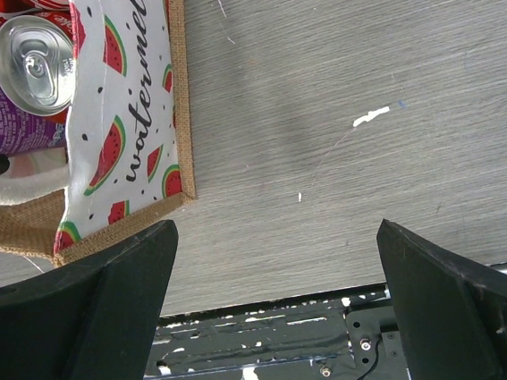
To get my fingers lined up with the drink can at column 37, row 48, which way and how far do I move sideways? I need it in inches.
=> left 5.3 in
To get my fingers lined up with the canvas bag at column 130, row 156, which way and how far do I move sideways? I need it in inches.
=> left 3.7 in
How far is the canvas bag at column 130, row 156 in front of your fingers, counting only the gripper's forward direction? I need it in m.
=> approx. 0.077 m
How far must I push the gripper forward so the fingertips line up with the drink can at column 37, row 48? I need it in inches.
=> approx. 4.0 in
